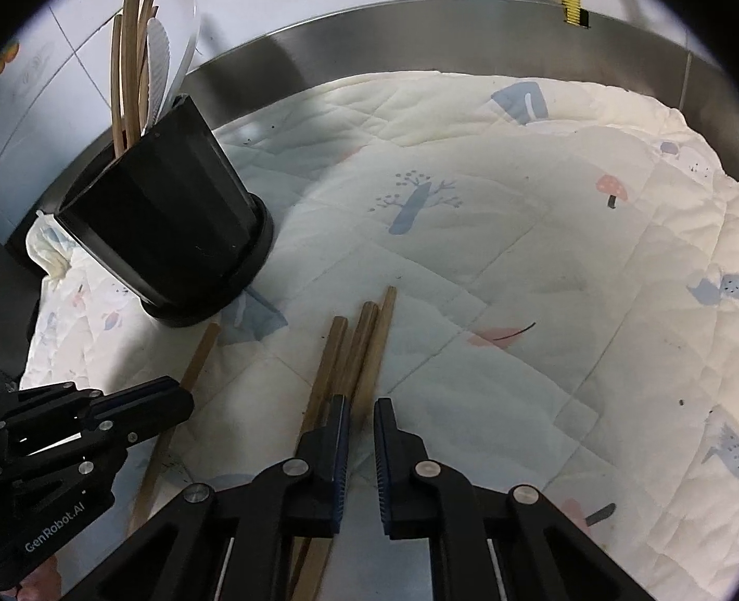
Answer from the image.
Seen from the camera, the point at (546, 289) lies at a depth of 13.9 cm.
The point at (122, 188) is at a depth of 10.4 cm.
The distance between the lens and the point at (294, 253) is 18.8 cm.
